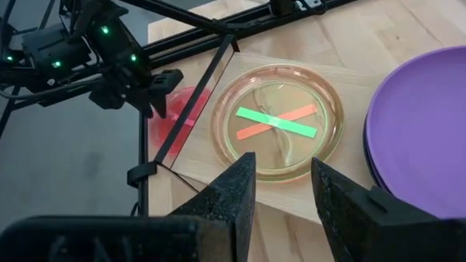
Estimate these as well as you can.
side offset from the jaws to the purple plate @ (x=441, y=126): Right by 15.9 centimetres
forward distance from the gripper tips along the gripper's pointing direction to the purple plate @ (x=441, y=126): 12.4 centimetres
